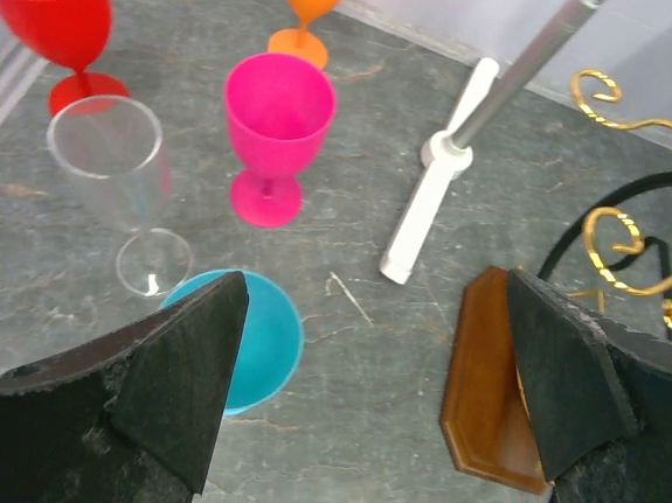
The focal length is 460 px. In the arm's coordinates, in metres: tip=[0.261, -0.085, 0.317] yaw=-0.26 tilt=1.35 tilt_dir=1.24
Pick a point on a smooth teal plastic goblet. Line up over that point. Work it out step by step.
Smooth teal plastic goblet: pixel (271, 340)
Where the gripper would land: (300, 356)
Offset right in the picture: about -0.015 m
Offset up in the picture: about 0.014 m
Picture right, in the arm's axes = (cos(yaw), sin(yaw)) = (cos(-0.26), sin(-0.26)) = (0.966, -0.257)
Picture up, in the arm's axes = (-sin(yaw), cos(yaw)) = (0.257, 0.966)
Move = offset right * picture right + offset up * picture up = -0.015 * (0.966, -0.257) + 0.014 * (0.257, 0.966) = (-0.011, 0.017) m
Target = tip + move = (0.261, -0.085) + (-0.011, 0.017) = (0.250, -0.068) m
Distance to move = sqrt((-0.011)^2 + 0.017^2) = 0.02025 m
Lined up to begin with (within 0.02 m)? 0.02025 >= 0.02, so no
